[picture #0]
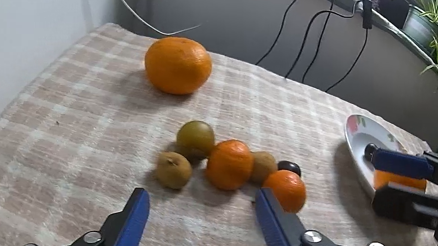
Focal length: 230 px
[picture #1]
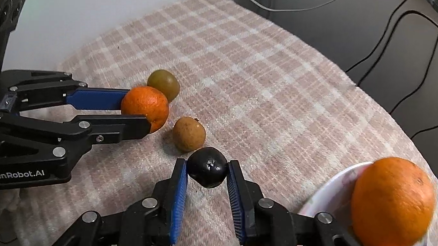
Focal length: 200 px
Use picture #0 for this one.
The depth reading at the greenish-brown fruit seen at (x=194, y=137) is 18 centimetres.
